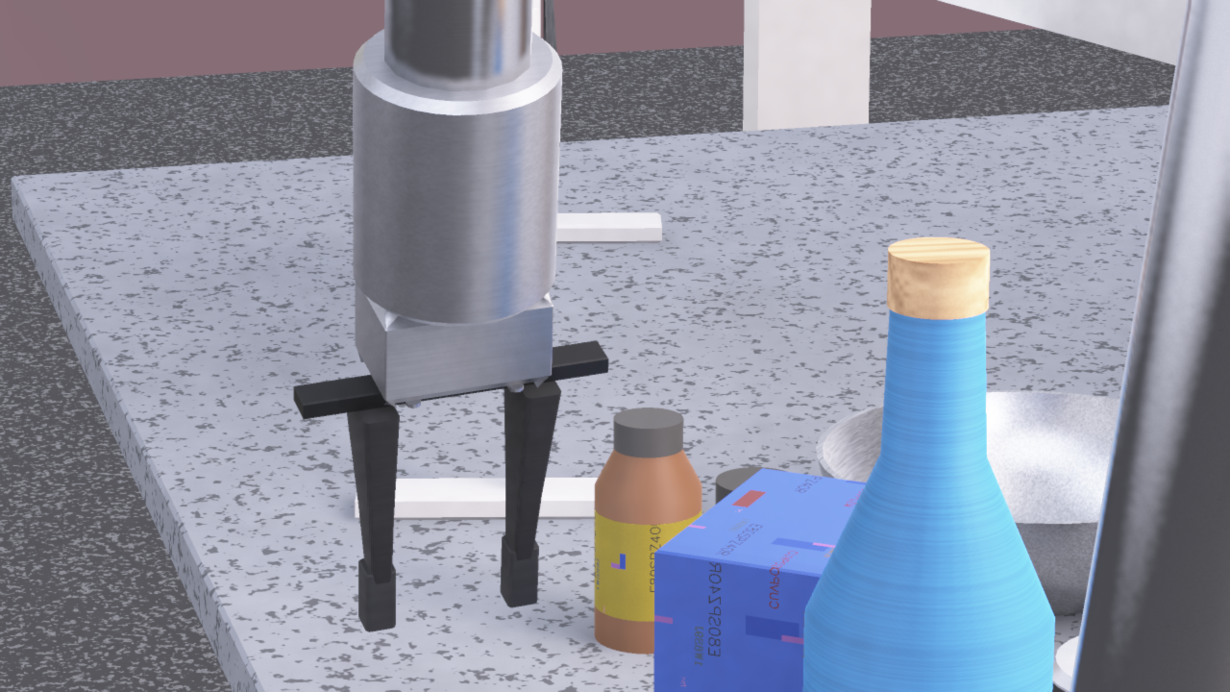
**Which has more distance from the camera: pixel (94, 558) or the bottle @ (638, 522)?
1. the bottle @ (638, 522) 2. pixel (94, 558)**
2

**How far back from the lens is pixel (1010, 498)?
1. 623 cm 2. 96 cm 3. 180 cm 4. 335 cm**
3

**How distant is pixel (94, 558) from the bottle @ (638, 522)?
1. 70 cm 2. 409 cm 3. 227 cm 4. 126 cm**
3

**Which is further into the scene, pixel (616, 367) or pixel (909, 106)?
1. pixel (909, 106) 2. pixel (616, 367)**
1

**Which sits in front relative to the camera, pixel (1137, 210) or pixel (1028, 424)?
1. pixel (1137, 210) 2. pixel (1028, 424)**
2

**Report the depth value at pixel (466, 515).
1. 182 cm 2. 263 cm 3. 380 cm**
1

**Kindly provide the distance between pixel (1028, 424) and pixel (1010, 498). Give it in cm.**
4 cm.

